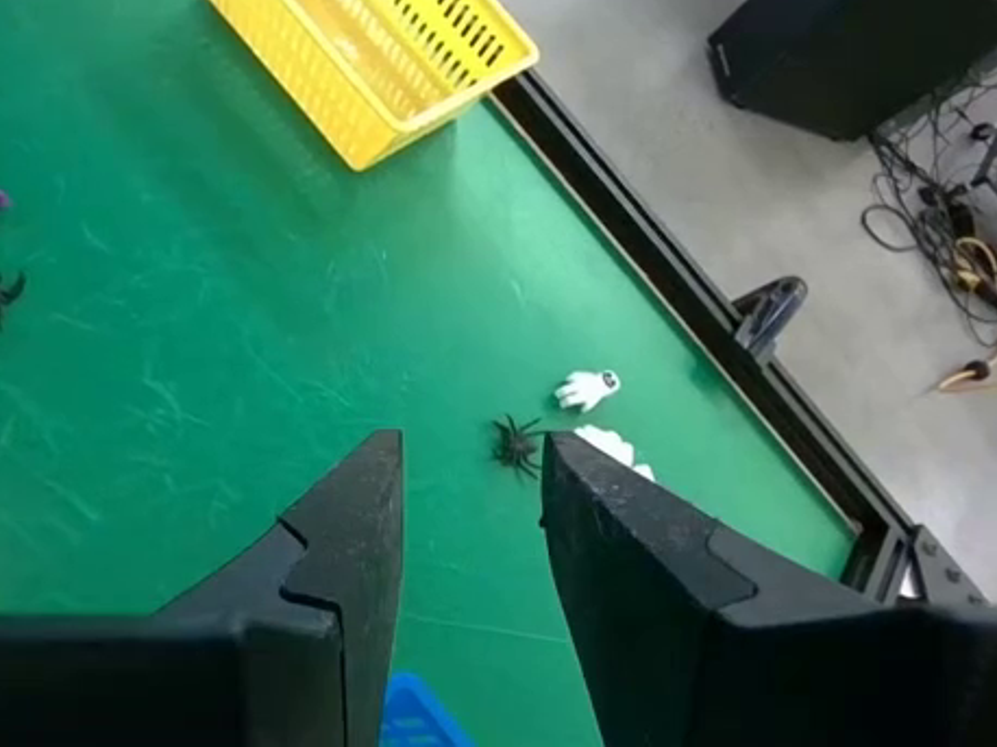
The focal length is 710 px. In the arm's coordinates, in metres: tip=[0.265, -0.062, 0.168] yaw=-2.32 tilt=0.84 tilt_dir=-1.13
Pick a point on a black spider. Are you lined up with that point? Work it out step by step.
Black spider: at (517, 445)
Where the gripper would land, going straight down: (267, 577)
Gap right in the picture: about 0.112 m
Gap up in the picture: about 0.065 m
Picture right, in the arm's axes = (cos(yaw), sin(yaw)) = (cos(-2.32), sin(-2.32)) = (-0.681, -0.732)
Picture up, in the arm's axes = (-sin(yaw), cos(yaw)) = (0.732, -0.681)
Move = gap right * picture right + gap up * picture up = 0.112 * (-0.681, -0.732) + 0.065 * (0.732, -0.681) = (-0.029, -0.126) m
Target = tip + move = (0.265, -0.062) + (-0.029, -0.126) = (0.236, -0.188) m
Length of the move = sqrt((-0.029)^2 + (-0.126)^2) = 0.129 m
Lined up (within 0.02 m)? 0.129 >= 0.02, so no
